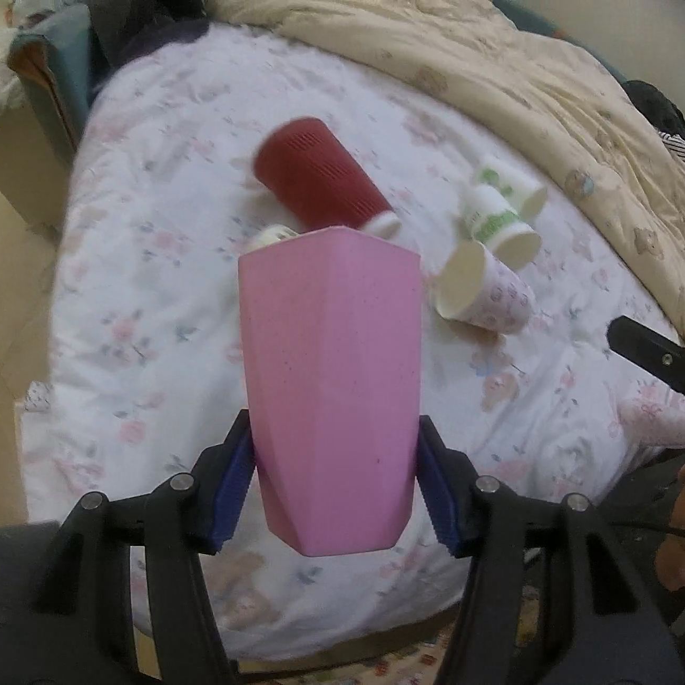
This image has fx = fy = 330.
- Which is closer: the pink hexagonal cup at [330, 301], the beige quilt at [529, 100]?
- The pink hexagonal cup.
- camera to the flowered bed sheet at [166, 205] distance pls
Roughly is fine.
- Around 27 centimeters.
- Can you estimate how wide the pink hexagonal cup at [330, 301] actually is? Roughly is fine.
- Around 5 centimeters.
